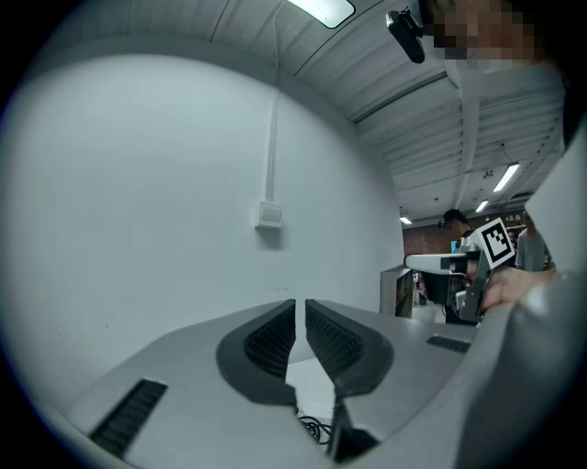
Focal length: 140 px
the spot at <348, 204> camera range: 81.9 centimeters
more distant of the spot at <260, 197> / the spot at <393, 173>: The spot at <393, 173>
the spot at <357, 165> distance from lens: 99.9 centimeters
